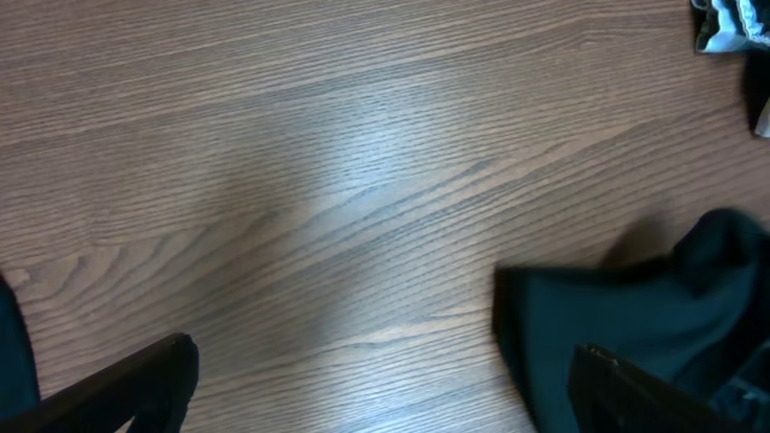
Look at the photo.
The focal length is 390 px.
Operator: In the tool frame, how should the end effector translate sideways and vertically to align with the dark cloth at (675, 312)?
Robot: Right 23.7 centimetres, then down 13.7 centimetres
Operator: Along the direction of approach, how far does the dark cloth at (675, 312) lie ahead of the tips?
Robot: Around 18.0 centimetres
